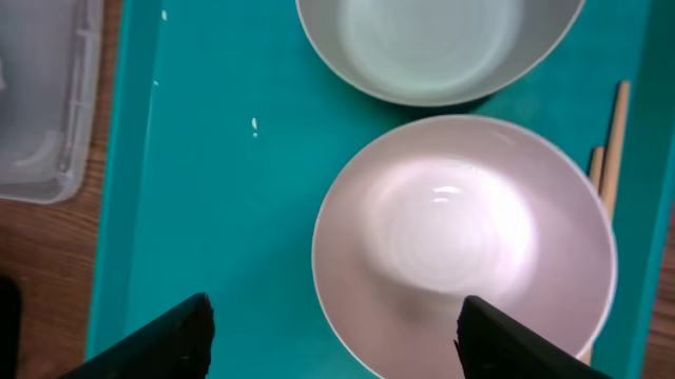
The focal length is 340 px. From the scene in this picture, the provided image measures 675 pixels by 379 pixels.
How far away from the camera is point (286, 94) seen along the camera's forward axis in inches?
8.05

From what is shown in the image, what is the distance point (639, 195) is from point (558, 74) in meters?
0.071

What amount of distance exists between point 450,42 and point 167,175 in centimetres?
18.8

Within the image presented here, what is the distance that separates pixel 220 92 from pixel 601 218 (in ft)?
0.674

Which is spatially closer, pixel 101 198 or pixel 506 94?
pixel 506 94

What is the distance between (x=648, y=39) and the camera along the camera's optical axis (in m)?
0.165

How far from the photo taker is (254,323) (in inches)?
8.27

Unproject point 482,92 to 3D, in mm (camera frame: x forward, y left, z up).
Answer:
(153, -67, 43)

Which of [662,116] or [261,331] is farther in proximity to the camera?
[261,331]

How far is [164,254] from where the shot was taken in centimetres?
22.2

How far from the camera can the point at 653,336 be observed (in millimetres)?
171

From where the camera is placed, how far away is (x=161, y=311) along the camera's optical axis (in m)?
0.223

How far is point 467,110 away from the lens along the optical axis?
18.4cm

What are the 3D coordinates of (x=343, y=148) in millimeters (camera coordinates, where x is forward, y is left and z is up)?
(198, -5, 23)

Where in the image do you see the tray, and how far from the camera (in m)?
(211, 211), 0.215 m

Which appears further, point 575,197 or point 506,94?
point 506,94

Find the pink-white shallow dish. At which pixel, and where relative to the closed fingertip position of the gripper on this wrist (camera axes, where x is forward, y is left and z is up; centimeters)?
(463, 242), offset (8.1, -6.7, 0.7)

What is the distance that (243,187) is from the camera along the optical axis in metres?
0.210

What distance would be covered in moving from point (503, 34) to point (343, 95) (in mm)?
88
